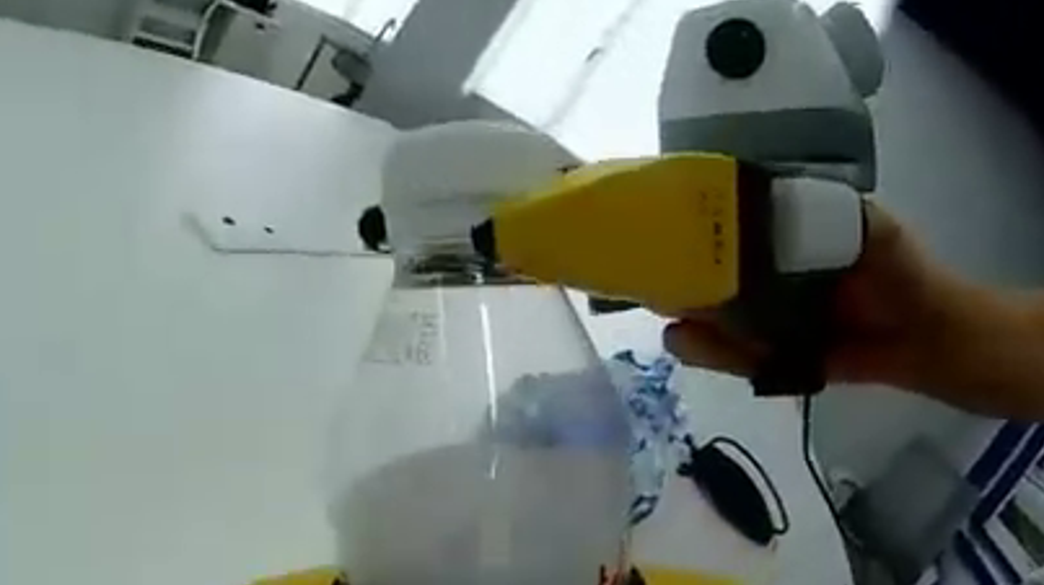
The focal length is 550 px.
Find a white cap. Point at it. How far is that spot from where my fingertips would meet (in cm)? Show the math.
Where the fingertips would meet: at (478, 540), depth: about 12.4 cm
White cap: at (449, 174), depth: about 9.0 cm
Forward = object depth - fingertip depth = 9.0 - 12.4 = -3.4 cm
Right of the fingertips: about -0.4 cm
Down from the fingertips: about -7.7 cm
Straight-line distance = sqrt(forward^2 + right^2 + down^2) = sqrt((-3.4)^2 + (-0.4)^2 + (-7.7)^2) = 8.4 cm
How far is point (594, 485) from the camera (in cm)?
8.7
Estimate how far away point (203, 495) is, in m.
0.173
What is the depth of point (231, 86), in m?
0.715
